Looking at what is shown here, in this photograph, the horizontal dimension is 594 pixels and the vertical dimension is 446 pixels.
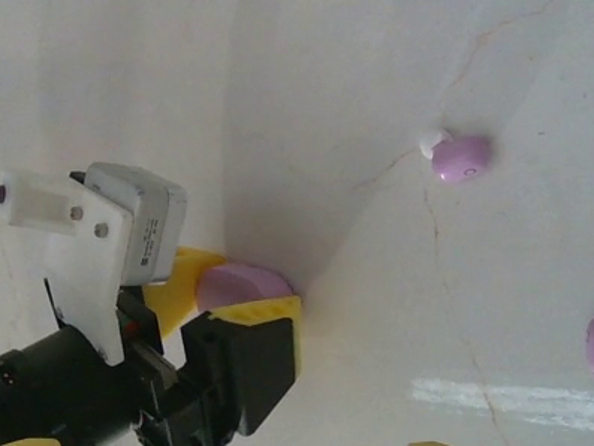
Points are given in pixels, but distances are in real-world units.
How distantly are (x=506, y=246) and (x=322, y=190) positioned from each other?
89 mm

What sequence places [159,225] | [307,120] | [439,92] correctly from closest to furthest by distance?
[159,225] < [439,92] < [307,120]

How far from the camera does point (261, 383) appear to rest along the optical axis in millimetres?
256

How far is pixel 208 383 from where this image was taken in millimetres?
241

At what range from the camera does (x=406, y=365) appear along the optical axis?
276 millimetres

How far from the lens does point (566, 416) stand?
0.765 ft

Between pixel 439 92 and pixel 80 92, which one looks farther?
pixel 80 92

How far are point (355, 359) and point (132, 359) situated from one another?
114 millimetres

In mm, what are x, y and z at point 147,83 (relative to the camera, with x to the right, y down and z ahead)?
(-93, -87, 362)

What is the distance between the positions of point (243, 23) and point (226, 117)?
0.049 metres

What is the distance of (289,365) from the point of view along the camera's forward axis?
0.886 ft

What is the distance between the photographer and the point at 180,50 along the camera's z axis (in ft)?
1.106

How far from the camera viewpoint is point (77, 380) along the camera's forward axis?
0.739 feet

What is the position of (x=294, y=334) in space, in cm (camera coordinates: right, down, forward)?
(-0.2, 5.1, 27.0)

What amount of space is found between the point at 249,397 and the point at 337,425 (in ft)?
0.257

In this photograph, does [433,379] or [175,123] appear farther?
[175,123]

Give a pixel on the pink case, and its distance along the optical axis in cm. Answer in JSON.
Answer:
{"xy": [244, 283], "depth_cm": 30.4}

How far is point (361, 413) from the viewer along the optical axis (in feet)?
0.977
